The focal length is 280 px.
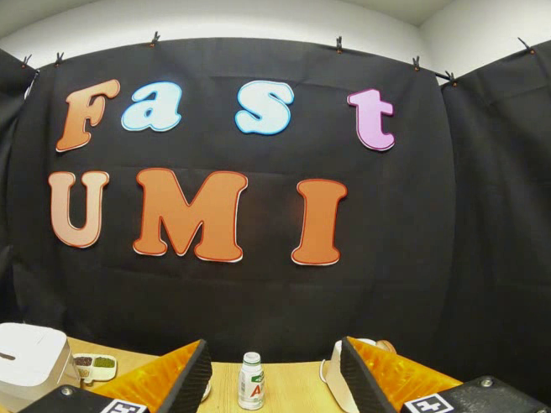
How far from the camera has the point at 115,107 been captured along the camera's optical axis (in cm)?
77.3

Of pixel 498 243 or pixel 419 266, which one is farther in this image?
pixel 419 266

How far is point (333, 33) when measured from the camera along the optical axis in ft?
3.297

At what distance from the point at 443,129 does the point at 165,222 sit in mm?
1140

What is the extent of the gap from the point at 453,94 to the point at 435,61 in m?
0.387

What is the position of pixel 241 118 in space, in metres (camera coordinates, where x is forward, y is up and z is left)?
(0.829, 0.327, 0.109)

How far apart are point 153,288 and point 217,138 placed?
1.881 ft

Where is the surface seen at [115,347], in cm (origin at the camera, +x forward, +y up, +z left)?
(70.4, -55.9, 57.6)

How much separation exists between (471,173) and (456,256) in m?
0.364

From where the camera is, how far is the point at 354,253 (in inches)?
32.50

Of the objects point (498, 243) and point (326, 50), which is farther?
point (326, 50)

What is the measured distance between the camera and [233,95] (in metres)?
0.838

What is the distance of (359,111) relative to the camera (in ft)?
2.897

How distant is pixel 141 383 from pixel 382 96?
3.713ft

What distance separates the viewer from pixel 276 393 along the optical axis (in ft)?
1.745

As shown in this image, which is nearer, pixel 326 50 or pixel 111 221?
pixel 111 221

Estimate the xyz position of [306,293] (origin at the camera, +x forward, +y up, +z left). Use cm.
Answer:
(79.6, -30.8, -10.0)

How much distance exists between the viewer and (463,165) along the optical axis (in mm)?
860

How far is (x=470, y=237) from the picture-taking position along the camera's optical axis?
776 millimetres

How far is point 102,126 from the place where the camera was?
76.2 centimetres

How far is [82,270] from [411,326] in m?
1.215
